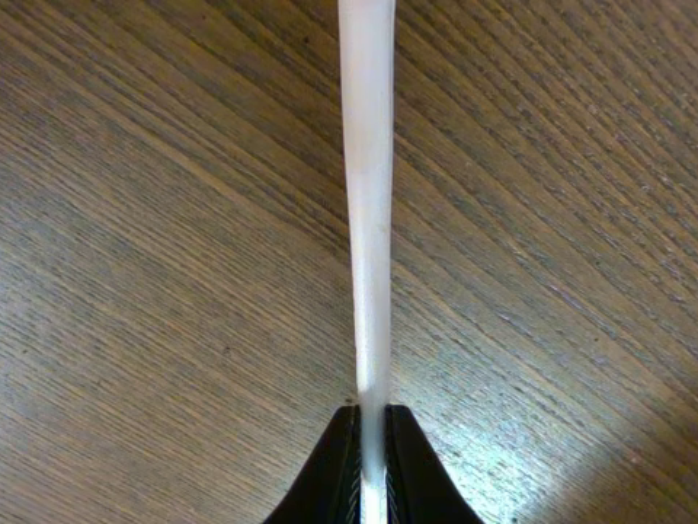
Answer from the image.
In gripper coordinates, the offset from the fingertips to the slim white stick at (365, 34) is 0.1 in left, 2.8 in up and 1.4 in forward.
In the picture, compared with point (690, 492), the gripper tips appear higher.
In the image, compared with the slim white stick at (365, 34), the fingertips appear lower.
